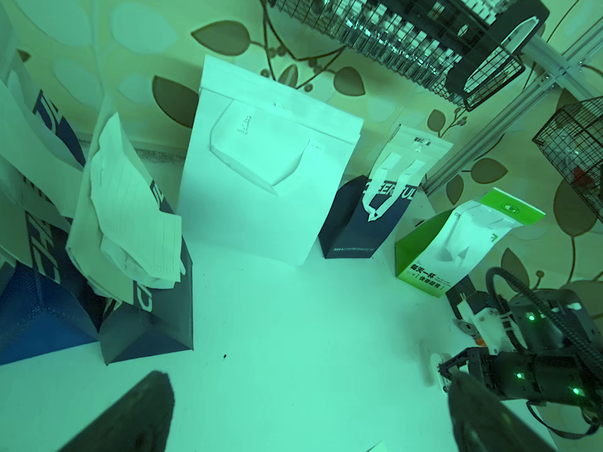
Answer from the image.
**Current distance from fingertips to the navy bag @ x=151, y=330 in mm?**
~280 millimetres

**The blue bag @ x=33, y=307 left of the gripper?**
Yep

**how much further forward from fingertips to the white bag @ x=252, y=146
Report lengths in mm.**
~341 millimetres

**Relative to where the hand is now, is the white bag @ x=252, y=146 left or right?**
Left

